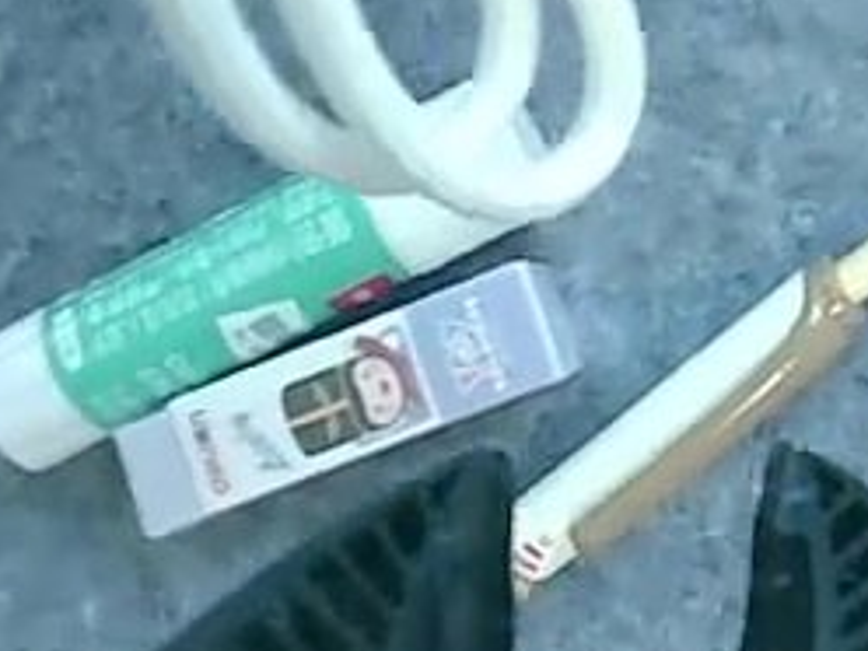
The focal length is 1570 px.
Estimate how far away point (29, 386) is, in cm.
21.1
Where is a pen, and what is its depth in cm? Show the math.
Location: (708, 407)
Edges: (680, 369), (738, 439)
Span in pixels = √((738 − 680)² + (439 − 369)²) = 91 px
Real span ≈ 1.2 cm
Depth = focal length × real span / span in pixels = 1570 × 1.2 / 91 = 20.7 cm
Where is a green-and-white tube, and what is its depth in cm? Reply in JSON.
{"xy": [222, 302], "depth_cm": 20.7}
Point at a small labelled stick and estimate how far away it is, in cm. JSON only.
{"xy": [348, 400], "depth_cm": 20.6}
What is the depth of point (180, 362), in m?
0.209
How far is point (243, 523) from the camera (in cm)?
22.3
